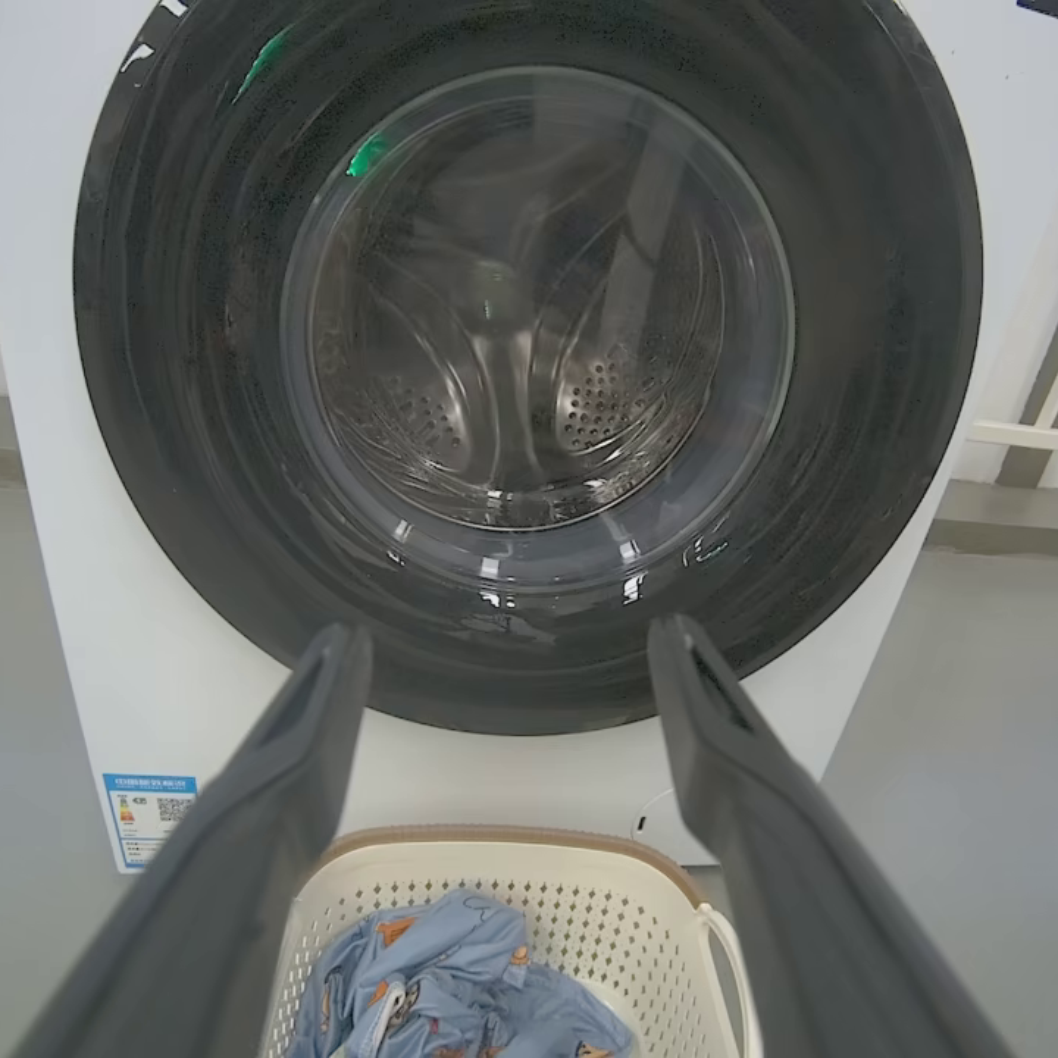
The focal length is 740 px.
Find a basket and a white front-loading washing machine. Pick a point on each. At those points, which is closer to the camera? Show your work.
Basket: pixel (620, 916), depth ≈ 50.9 cm
White front-loading washing machine: pixel (503, 291), depth ≈ 41.9 cm
Comparison: 41.9 < 50.9
Closer: white front-loading washing machine
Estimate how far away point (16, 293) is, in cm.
36.0
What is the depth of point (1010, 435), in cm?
132.5
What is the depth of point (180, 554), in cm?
40.7
